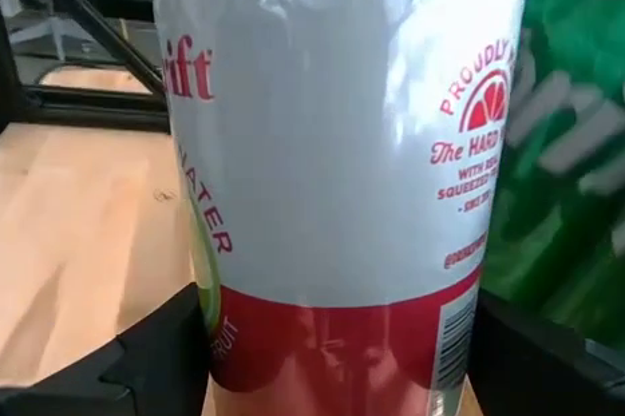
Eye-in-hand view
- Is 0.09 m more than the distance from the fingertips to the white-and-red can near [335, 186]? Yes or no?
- yes
